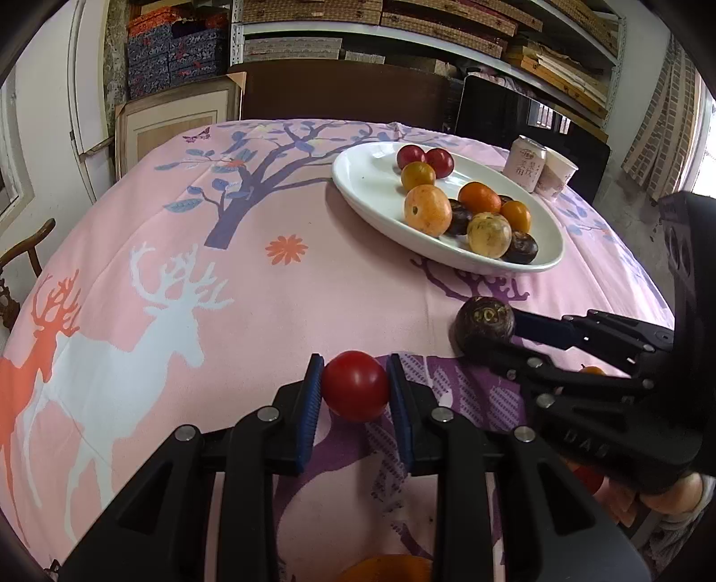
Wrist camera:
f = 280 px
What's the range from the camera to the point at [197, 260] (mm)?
191 millimetres

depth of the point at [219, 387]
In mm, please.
131 millimetres

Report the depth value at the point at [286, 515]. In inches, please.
3.7 inches

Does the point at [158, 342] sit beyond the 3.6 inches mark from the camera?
Yep

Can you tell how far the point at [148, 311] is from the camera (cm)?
15.0 centimetres

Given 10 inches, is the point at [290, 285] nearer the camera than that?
Yep

